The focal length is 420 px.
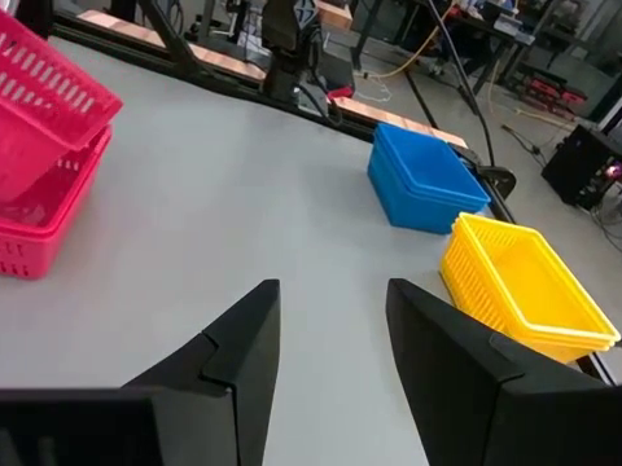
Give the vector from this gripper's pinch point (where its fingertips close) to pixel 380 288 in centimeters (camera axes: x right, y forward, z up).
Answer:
(6.0, 31.7, -3.7)

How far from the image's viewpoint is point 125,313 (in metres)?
0.305

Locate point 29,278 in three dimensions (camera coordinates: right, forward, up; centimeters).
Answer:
(-20.2, 29.8, -3.3)

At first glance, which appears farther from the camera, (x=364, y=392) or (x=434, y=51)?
(x=434, y=51)

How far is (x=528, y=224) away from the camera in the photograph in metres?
2.651

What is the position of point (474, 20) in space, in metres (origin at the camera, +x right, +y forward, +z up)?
(1.323, 3.406, 1.722)

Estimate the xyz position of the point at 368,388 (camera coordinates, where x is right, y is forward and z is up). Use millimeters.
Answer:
(45, 329, -121)

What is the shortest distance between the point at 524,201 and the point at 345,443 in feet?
9.891

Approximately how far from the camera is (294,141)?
23.82 inches

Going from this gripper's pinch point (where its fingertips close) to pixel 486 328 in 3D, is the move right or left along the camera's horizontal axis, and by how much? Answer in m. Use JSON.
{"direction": "right", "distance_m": 0.023}

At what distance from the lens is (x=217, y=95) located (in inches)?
25.14

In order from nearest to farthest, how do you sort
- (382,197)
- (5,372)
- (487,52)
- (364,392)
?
(5,372) → (364,392) → (382,197) → (487,52)

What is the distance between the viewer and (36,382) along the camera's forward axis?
0.250m

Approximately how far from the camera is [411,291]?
0.096m

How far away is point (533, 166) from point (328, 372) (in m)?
3.756

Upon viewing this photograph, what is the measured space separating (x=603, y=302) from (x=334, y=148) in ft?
7.374

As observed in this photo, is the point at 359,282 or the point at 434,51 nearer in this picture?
the point at 359,282

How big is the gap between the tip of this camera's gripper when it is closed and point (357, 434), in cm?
22.6

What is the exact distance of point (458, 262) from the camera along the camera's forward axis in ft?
1.465

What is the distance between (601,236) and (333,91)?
299.5 centimetres

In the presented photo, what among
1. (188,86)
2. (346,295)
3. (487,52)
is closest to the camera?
(346,295)

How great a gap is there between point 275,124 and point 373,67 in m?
3.399

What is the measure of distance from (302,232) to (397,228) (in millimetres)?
136

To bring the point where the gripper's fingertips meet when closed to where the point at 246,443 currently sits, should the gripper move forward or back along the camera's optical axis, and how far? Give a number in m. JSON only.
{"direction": "back", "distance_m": 0.040}

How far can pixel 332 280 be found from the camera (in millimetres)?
411

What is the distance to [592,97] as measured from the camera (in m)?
4.336

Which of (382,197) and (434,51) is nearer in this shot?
(382,197)
